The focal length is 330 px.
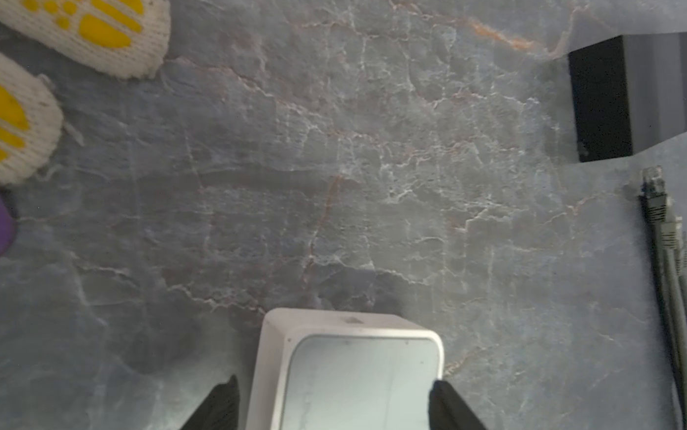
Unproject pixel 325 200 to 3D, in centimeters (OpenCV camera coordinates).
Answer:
(-0.8, -0.5, 13.1)

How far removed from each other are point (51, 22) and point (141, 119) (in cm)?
2.9

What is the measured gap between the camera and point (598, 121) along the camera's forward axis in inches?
8.42

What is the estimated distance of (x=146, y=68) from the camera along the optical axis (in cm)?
9.5

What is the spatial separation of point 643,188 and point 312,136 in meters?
0.289

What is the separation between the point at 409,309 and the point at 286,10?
4.97 inches

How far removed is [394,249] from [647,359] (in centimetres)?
28.4

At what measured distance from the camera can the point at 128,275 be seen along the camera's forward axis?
0.318 ft

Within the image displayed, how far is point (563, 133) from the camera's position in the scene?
8.57 inches

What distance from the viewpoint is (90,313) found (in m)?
0.092

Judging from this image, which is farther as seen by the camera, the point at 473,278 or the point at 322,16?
the point at 473,278

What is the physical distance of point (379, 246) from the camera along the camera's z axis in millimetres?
145

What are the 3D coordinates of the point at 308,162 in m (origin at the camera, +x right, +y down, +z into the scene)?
(-0.014, -0.019, 0.127)

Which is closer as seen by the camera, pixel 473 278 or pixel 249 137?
pixel 249 137

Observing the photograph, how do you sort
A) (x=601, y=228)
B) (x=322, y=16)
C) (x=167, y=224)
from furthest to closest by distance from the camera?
(x=601, y=228) → (x=322, y=16) → (x=167, y=224)

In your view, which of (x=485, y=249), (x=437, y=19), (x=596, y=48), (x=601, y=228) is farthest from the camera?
(x=601, y=228)

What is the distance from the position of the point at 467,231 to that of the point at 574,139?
0.113 m

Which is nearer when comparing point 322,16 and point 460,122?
point 322,16

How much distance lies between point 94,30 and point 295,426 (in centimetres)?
12.1

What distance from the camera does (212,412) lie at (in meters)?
0.077

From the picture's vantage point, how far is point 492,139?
182 millimetres

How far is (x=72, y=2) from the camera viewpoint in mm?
83

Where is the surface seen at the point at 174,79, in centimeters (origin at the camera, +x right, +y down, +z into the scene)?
(-5.4, -4.0, 10.2)
